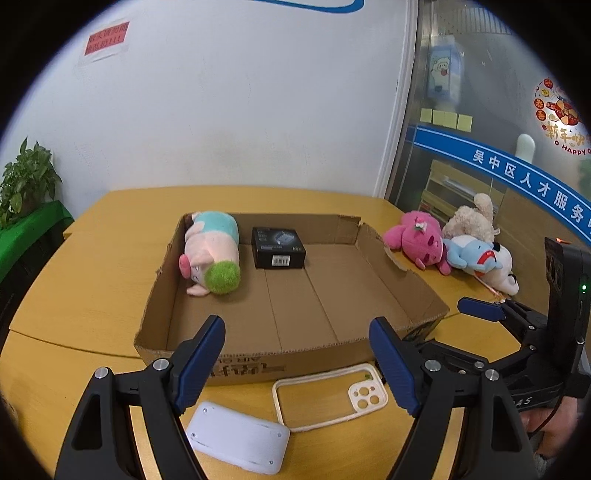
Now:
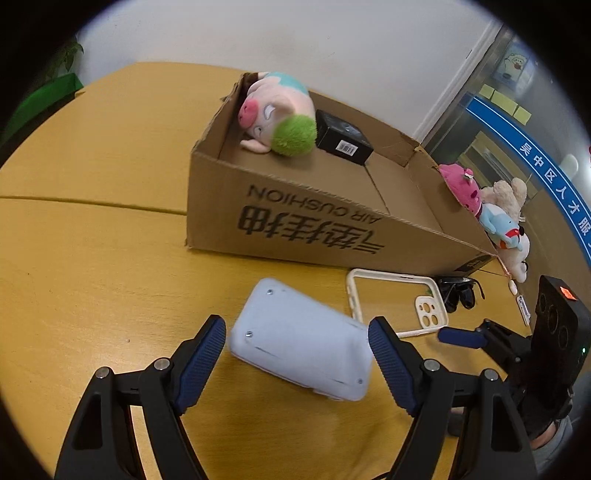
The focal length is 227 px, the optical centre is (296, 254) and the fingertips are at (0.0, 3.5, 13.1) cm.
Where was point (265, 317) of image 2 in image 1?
[203, 426]
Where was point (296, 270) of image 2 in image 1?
[232, 390]
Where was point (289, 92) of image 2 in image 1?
[209, 242]
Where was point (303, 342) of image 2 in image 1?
[227, 440]
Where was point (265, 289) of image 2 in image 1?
[202, 409]
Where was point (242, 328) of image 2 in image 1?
[189, 431]
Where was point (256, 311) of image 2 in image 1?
[196, 424]
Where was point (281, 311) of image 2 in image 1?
[214, 423]
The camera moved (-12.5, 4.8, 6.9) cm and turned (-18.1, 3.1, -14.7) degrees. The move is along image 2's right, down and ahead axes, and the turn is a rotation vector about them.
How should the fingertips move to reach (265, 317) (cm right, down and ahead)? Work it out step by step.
Match in image 1: (203, 426)
Lens distortion: too large to triangulate
Depth ≈ 14.3 cm
Right of the camera = (x − centre x) × depth / focal length = (265 − 296) × 14.3 / 227 = -2.0 cm
Down from the camera = (y − centre y) × depth / focal length = (317 − 254) × 14.3 / 227 = 4.0 cm
Offset = (right, down, depth) − fingertips = (-2.0, 4.0, 14.3) − (0.0, 3.5, 13.1) = (-2.0, 0.5, 1.2) cm
Between the fingers? maybe
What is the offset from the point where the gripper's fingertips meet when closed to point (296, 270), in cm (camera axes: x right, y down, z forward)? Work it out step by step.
Match in image 1: (232, 390)
Lens distortion: too large to triangulate
Depth ≈ 20.4 cm
Right of the camera = (x − centre x) × depth / focal length = (296 − 296) × 20.4 / 227 = 0.0 cm
Down from the camera = (y − centre y) × depth / focal length = (270 − 254) × 20.4 / 227 = 1.4 cm
Offset = (right, down, depth) − fingertips = (0.0, 1.4, 20.4) − (0.0, 3.5, 13.1) = (0.0, -2.1, 7.3) cm
Between the fingers? no
